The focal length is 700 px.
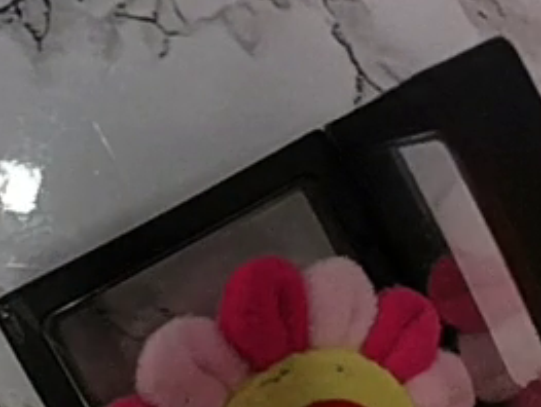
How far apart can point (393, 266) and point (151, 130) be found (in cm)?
5.4

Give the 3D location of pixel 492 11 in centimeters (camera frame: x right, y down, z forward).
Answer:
(5.2, -4.4, 15.5)

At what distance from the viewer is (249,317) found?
0.361ft

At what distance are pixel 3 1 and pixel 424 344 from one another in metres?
0.104

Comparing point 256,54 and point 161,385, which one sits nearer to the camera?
point 161,385

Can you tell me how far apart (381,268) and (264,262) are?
3.0cm

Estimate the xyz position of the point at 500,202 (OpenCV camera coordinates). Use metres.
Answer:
(0.023, 0.000, 0.069)

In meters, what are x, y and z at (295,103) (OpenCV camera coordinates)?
(0.005, -0.020, 0.141)

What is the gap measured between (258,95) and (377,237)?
3.7 cm

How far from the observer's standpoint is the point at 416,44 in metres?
0.149

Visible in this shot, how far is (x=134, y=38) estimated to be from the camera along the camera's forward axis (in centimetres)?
13.4

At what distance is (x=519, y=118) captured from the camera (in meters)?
0.069

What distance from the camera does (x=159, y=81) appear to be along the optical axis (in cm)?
13.4

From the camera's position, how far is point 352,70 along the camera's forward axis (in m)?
0.145

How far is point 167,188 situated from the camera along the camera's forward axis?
0.133 meters

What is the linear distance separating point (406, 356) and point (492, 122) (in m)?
0.062

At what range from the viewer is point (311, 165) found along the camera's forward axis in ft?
0.427

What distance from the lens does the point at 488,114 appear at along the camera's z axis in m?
0.069
